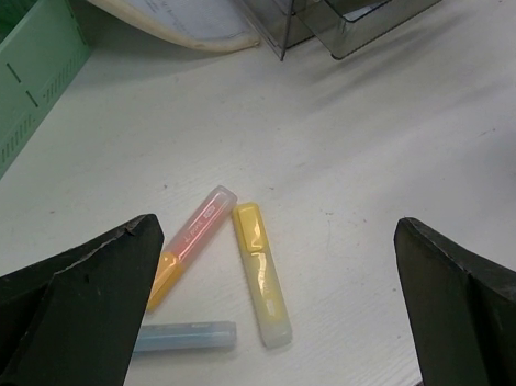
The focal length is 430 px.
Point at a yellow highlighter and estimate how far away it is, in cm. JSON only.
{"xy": [261, 276], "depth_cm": 34.8}
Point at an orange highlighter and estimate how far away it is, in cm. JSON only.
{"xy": [208, 217], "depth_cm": 36.4}
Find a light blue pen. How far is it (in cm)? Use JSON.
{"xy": [215, 335], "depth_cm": 32.3}
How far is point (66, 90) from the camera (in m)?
0.411
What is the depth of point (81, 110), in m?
0.405
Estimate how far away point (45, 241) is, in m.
0.350
